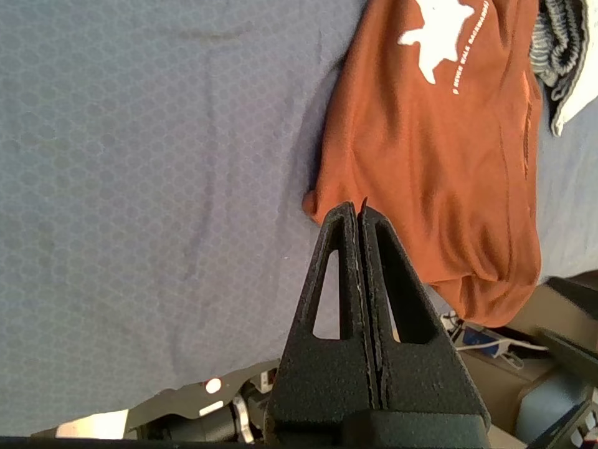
Query: Please compute the straight-line distance between the garment seen at column 438, row 156 and pixel column 522, row 425. A rough figure will do.
Result: Around 1383 mm
Query: Please compute the straight-line distance between pixel column 280, row 386 and pixel column 147, row 32. A rough figure will do.
Result: Around 207 mm
Query: Please compute the straight-line distance between pixel column 332, row 300 and pixel column 278, row 403. A rough figure will do.
Result: Around 276 mm
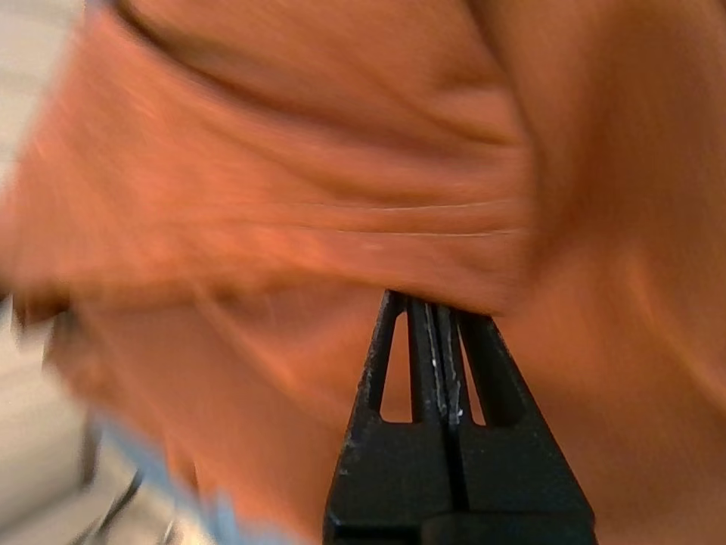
Query: Please compute the straight-line distance between pixel column 335, row 154 and the brown cloth seen at column 354, row 190. A rough figure will do.
Result: Around 11 mm
Query: Please compute the straight-line distance between pixel column 326, row 191 and pixel column 407, row 132. A rough figure will do.
Result: Around 29 mm
Query: Please compute the straight-line distance between pixel column 546, row 210 and pixel column 380, row 129. A rough figure will do.
Result: Around 49 mm
